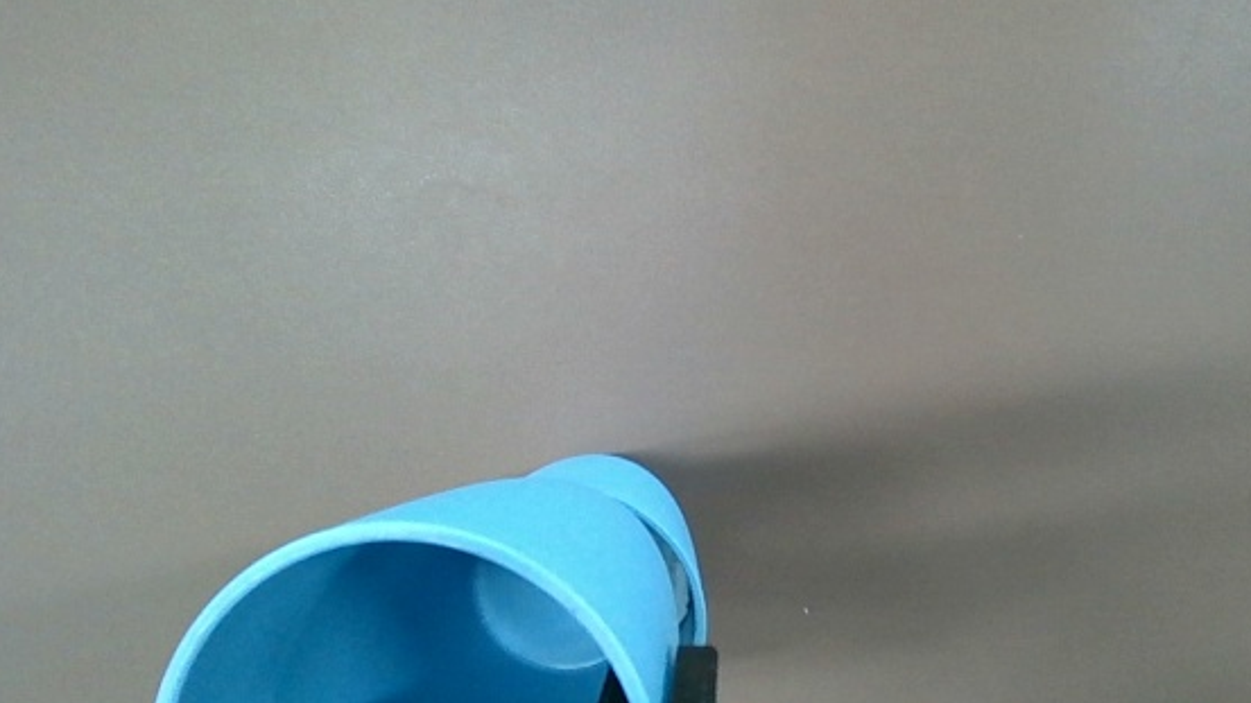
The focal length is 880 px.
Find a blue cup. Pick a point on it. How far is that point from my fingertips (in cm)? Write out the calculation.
Where the fingertips would meet: at (669, 701), depth ~ 16.4 cm
Blue cup: at (446, 627), depth ~ 19.8 cm
Forward = object depth - fingertip depth = 19.8 - 16.4 = 3.4 cm
Right of the fingertips ~ -5.3 cm
Down from the fingertips ~ -0.4 cm
Straight-line distance = sqrt(forward**2 + right**2 + down**2) = sqrt(3.4**2 + (-5.3)**2 + (-0.4)**2) = 6.3 cm
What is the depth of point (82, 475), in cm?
33.2
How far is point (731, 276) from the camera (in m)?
0.33
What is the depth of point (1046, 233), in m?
0.34
